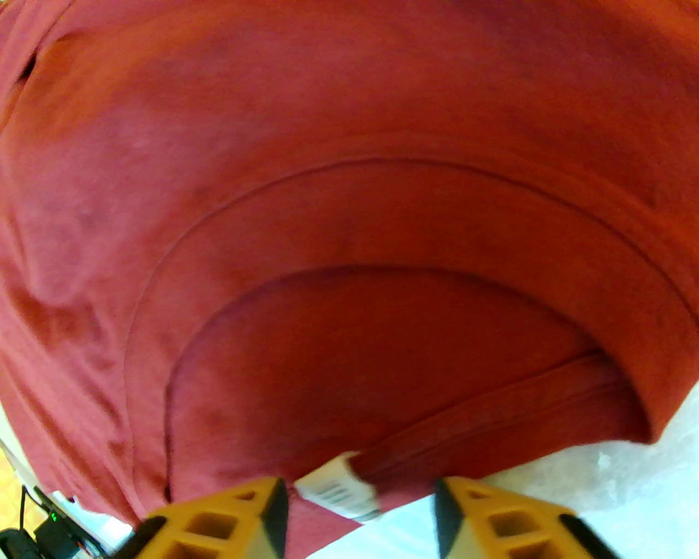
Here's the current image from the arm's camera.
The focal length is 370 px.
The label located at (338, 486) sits 95 millimetres from the camera.
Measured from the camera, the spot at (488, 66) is 63 millimetres away.
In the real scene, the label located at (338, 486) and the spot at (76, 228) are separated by 117 millimetres, point to point.
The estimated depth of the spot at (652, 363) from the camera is 66 millimetres.
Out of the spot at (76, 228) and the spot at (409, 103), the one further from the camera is the spot at (76, 228).
